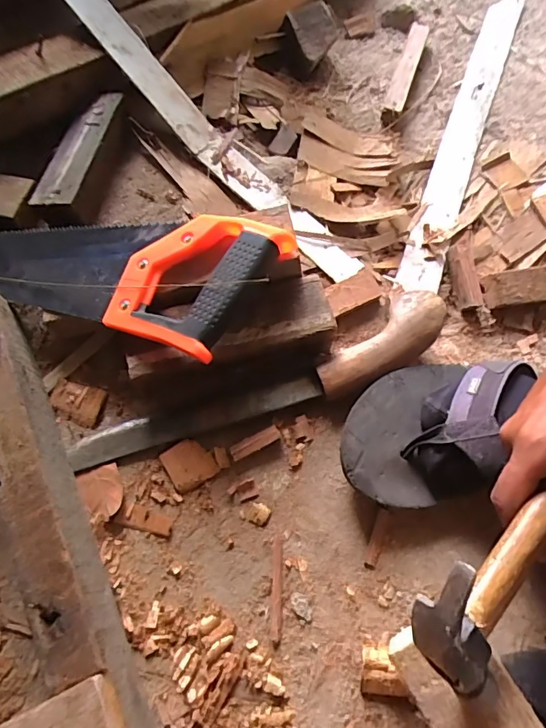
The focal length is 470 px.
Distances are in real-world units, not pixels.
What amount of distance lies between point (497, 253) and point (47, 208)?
469 millimetres

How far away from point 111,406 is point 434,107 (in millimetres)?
538

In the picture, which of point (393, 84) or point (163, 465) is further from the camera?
point (393, 84)

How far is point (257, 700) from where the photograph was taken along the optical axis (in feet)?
1.096

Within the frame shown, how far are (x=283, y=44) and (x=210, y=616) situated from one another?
0.647 m

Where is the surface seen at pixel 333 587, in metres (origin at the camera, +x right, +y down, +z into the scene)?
(0.047, 0.171, 0.360)

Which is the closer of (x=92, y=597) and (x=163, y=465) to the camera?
(x=92, y=597)

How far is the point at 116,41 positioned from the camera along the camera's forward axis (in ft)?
1.689

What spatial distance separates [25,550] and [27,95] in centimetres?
43.8

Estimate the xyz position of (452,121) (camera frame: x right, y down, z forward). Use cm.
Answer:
(22.0, -29.8, 57.9)

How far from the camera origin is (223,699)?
329 mm

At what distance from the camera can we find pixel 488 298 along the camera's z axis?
1.585ft

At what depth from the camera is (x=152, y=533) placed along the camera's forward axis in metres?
0.376

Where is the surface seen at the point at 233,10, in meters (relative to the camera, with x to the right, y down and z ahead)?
(-0.048, -0.426, 0.568)

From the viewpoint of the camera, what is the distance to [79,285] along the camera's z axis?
40.8cm

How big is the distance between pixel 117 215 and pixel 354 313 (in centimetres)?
26.7

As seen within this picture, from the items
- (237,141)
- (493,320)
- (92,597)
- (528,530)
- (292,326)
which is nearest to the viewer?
(528,530)

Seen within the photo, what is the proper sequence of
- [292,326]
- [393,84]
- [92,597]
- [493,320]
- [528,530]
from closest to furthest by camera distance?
[528,530], [92,597], [292,326], [493,320], [393,84]

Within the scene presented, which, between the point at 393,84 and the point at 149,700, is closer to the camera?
the point at 149,700

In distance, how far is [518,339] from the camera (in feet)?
1.564

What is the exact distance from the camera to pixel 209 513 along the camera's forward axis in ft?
1.250

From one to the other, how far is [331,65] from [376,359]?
0.451m

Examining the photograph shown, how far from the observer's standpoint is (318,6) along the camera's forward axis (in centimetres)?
57.5
